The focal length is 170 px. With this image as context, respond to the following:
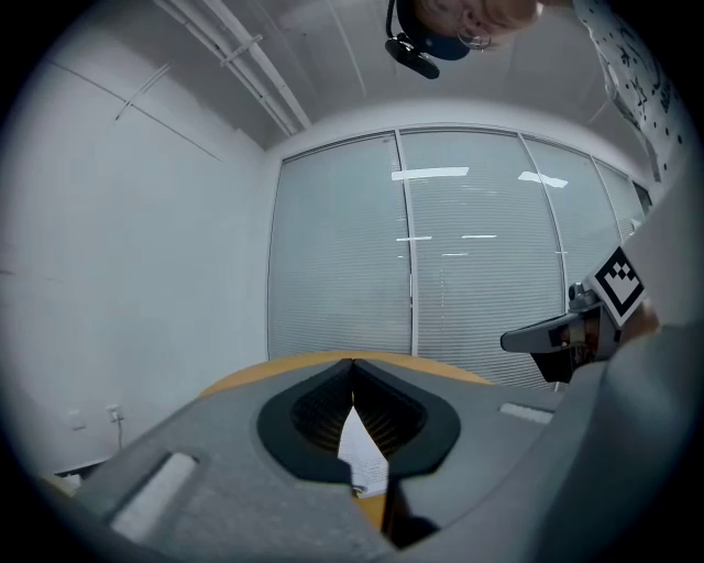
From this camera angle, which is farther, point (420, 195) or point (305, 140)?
point (305, 140)

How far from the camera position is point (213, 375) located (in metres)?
0.901

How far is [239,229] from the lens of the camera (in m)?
1.274

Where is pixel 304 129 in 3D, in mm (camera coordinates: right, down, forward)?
(-499, -1662, 1423)

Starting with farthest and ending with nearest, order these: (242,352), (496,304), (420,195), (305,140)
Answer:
(305,140), (242,352), (420,195), (496,304)

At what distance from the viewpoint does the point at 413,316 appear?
928 millimetres

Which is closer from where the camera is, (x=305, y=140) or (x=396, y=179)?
(x=396, y=179)

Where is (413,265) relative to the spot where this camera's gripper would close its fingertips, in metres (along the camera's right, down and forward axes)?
(0.377, -0.139, 0.856)

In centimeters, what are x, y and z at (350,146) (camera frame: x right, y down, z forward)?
(0.8, -116.9, 123.0)

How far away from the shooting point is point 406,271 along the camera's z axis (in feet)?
3.231

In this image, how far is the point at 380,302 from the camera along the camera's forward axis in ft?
3.319

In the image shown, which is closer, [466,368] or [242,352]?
[466,368]

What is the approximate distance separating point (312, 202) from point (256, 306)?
3.170 ft

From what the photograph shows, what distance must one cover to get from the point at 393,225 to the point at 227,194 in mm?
1396

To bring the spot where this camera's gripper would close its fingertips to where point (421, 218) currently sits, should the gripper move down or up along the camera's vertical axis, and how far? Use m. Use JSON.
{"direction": "up", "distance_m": 0.450}

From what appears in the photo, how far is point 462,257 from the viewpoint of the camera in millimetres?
888

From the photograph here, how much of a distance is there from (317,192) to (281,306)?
3.139ft

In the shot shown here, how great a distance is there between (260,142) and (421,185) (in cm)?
186.4

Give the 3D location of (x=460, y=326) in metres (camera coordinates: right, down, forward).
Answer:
(0.648, 0.272, 0.848)

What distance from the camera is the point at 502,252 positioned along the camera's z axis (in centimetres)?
81.1

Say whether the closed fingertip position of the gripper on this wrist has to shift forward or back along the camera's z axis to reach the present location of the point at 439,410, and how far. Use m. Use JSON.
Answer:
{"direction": "back", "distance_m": 0.058}

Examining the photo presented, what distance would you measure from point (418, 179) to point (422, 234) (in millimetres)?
426

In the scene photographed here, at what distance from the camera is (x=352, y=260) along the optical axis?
1.097 m

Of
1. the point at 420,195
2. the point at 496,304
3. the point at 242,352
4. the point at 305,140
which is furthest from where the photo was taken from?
the point at 305,140

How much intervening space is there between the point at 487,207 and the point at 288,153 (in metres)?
1.842

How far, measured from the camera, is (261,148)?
1.489m

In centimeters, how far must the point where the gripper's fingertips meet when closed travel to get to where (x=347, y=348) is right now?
100.6
